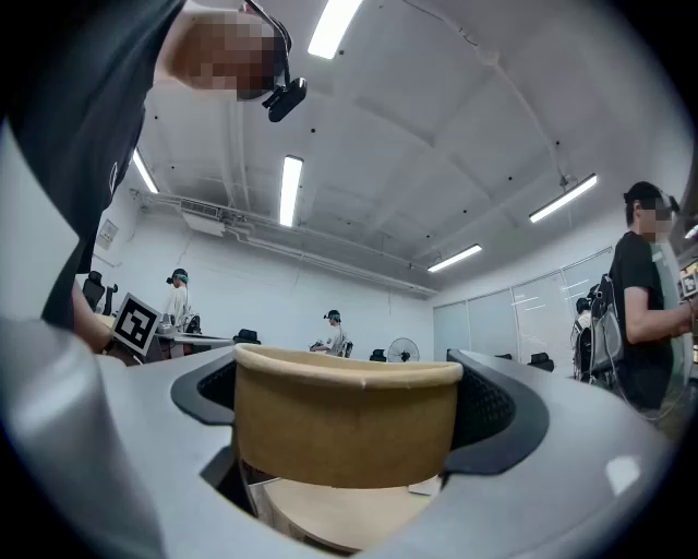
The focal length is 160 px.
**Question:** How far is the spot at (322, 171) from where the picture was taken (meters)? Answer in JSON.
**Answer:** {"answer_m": 2.572}

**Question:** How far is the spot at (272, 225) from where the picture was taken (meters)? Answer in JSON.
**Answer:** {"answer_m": 3.212}

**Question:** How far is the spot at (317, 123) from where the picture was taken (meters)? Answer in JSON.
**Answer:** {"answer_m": 1.806}

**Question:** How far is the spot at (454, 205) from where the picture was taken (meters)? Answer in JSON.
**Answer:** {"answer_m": 2.901}

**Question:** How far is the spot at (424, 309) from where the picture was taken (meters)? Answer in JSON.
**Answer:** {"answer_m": 4.742}

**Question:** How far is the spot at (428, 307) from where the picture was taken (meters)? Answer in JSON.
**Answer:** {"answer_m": 4.829}

